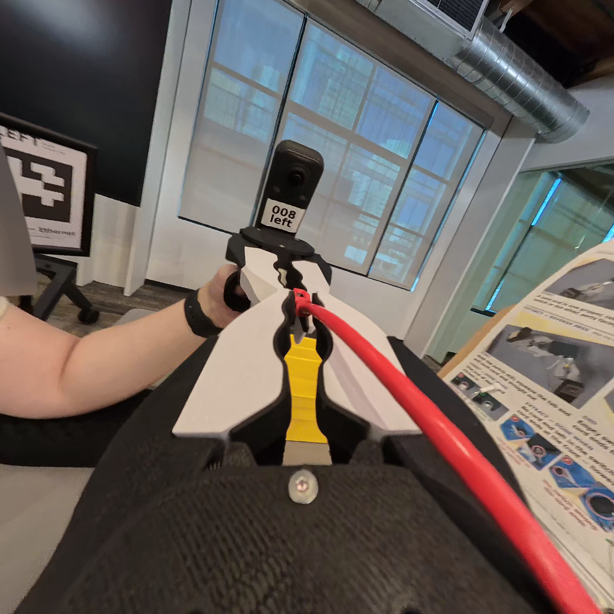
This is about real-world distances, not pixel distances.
spatial distance the point at [118, 106] to the point at [539, 344]:
5.2 feet.
the point at [118, 106] depth from viewpoint:
3.5 feet.
lens-to-point at [539, 344] distance:
1.1 feet.
